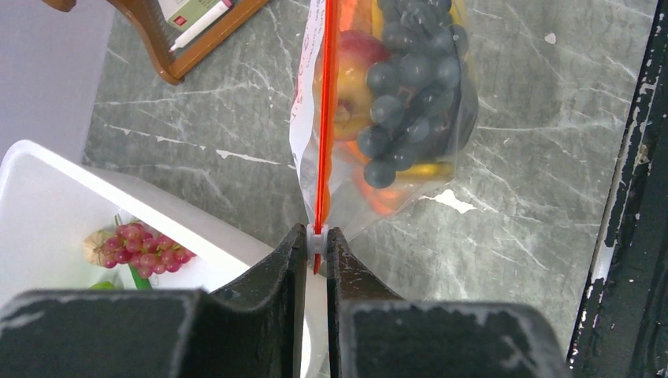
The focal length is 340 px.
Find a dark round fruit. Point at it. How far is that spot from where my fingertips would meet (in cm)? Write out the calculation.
Where the fingertips would meet: at (319, 231), depth ≈ 14.9 cm
Dark round fruit: at (379, 168), depth ≈ 18.2 cm
Forward = object depth − fingertip depth = 18.2 − 14.9 = 3.3 cm
Right of the fingertips ≈ 3.1 cm
Down from the fingertips ≈ -2.9 cm
Total distance = √(forward² + right² + down²) = √(3.3² + 3.1² + (-2.9)²) = 5.4 cm
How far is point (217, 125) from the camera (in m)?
0.458
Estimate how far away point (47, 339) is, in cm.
3.2
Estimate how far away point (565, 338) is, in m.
0.298
